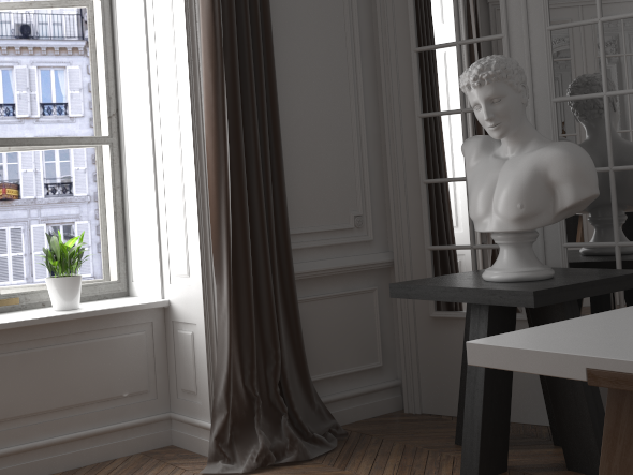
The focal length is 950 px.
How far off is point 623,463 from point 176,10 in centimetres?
289

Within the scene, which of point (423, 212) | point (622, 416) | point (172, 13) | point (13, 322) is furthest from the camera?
point (423, 212)

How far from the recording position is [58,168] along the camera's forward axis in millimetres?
7411

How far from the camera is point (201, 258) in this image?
4.28m

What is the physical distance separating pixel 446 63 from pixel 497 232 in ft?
3.91

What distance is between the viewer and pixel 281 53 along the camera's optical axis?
15.0 ft

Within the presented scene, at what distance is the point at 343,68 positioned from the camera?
190 inches

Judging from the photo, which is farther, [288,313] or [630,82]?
[288,313]

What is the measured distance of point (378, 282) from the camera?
4.96m

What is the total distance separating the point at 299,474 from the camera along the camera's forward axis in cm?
399

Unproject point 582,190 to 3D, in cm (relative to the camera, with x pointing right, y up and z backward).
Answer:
(103, 19, -372)

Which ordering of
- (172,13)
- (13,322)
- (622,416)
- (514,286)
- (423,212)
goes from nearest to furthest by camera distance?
(622,416)
(514,286)
(13,322)
(172,13)
(423,212)

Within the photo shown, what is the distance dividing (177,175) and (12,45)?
3.54 m

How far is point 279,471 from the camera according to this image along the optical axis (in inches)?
160

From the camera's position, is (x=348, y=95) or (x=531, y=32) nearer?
(x=531, y=32)

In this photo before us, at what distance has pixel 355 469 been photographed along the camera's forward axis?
13.2ft

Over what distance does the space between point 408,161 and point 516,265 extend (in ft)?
3.79

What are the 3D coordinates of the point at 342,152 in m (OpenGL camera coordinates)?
(0.13, 0.43, -4.82)

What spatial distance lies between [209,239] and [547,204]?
1.48 metres

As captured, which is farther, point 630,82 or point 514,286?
point 630,82

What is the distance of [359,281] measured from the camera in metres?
4.89

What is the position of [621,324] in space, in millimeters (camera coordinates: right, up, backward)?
(819, -231, -2613)

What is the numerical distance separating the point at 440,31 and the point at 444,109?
0.39 metres
